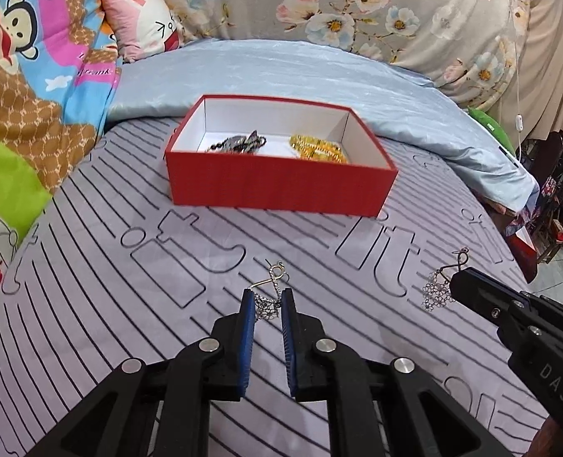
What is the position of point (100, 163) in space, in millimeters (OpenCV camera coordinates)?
(-254, -93, 286)

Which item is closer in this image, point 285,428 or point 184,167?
point 285,428

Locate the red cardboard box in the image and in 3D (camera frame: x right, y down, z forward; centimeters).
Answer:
(279,184), at (-0.2, -4.2, 24.0)

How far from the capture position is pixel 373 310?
201 millimetres

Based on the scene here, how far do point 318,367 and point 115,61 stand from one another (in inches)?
29.25

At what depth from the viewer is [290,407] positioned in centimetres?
14.1

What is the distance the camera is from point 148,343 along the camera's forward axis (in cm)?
15.5

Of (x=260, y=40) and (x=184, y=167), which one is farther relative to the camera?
(x=260, y=40)

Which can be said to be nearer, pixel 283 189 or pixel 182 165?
pixel 182 165

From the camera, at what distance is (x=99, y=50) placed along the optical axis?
0.454 metres

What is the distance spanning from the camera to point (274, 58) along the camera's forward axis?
724 millimetres

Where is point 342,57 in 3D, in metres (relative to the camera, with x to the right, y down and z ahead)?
(0.264, -0.714, 0.873)

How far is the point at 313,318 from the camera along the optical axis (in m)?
0.097

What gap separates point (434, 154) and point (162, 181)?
52.6cm

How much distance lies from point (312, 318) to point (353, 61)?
109.7 centimetres

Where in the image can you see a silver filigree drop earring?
(266,307)

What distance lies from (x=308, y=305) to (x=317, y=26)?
117.4 cm

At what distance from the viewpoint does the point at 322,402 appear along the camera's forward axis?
5.74 inches

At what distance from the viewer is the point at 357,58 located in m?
0.899
